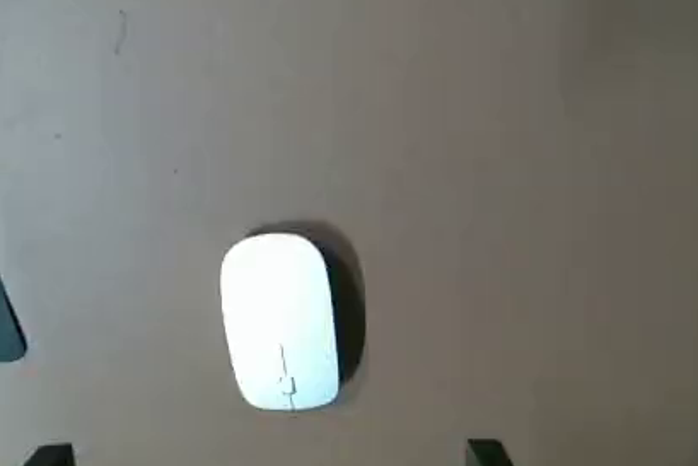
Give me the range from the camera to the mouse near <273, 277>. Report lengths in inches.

13 in

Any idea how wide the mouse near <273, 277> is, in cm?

6 cm

